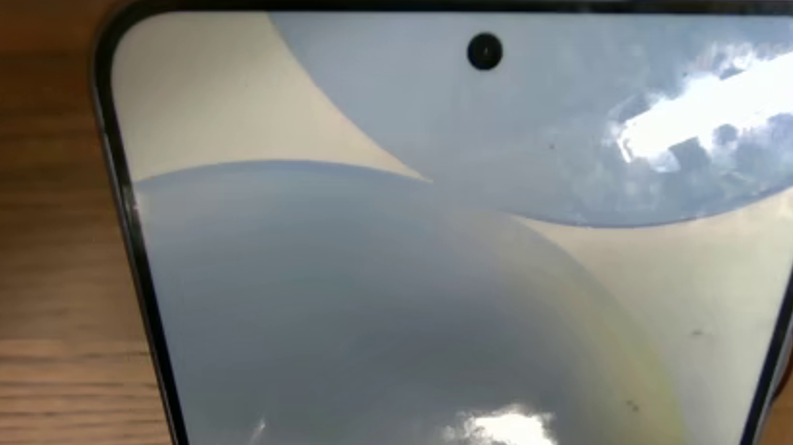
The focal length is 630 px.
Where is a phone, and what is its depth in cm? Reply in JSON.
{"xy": [474, 192], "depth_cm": 6.6}
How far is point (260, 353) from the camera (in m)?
0.075
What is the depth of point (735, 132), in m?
0.063
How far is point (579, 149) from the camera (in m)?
0.064
